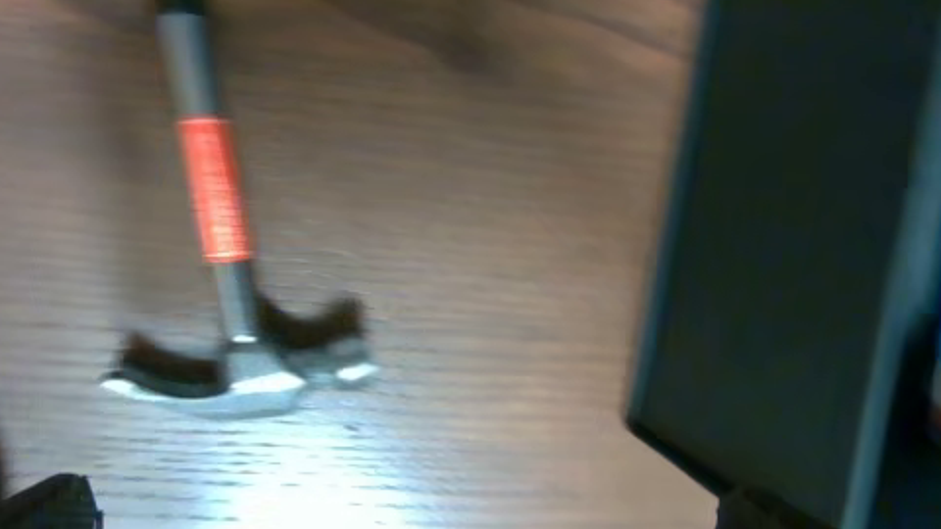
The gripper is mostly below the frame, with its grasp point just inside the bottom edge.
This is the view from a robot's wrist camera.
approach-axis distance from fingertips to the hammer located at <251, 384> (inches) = 2.5
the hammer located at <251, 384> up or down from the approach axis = down
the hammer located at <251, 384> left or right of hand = left
